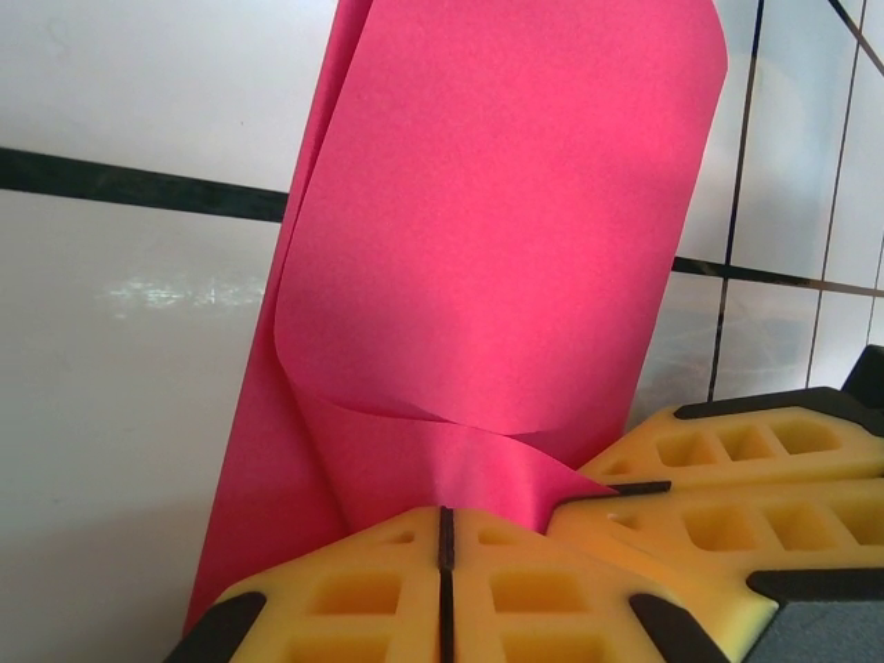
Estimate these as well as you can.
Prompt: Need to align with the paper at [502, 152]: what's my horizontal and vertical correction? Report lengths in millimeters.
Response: Right by 9 mm, up by 59 mm.

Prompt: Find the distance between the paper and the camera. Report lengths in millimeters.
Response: Approx. 94 mm.

